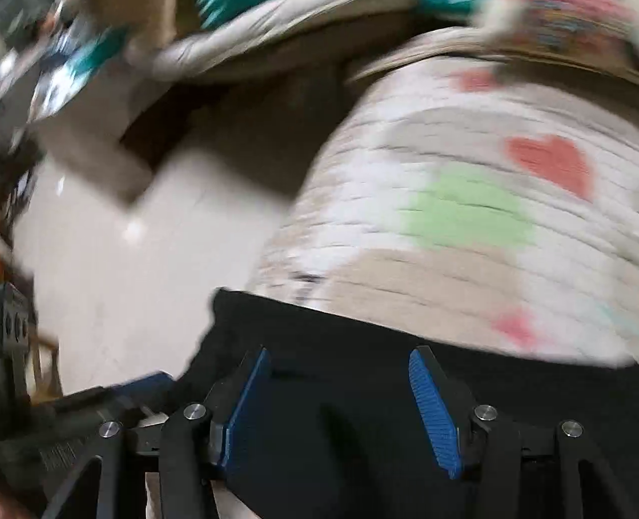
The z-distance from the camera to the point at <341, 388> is 162 millimetres.
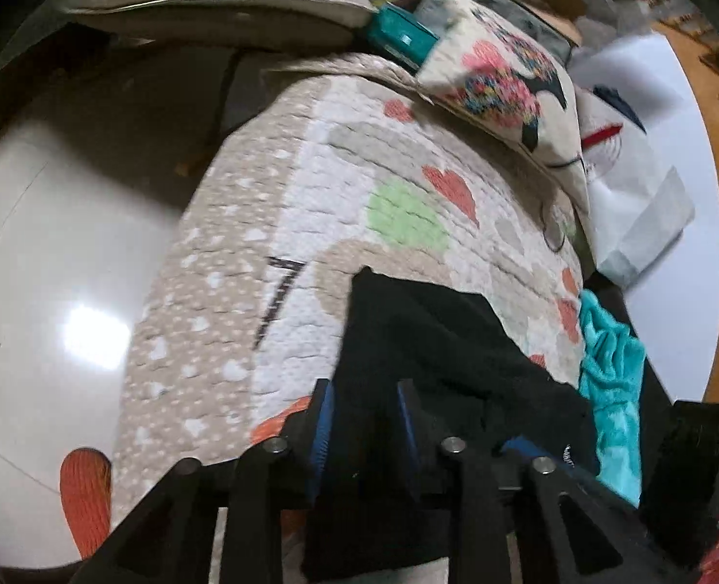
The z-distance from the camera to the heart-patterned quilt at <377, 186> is 259 millimetres.
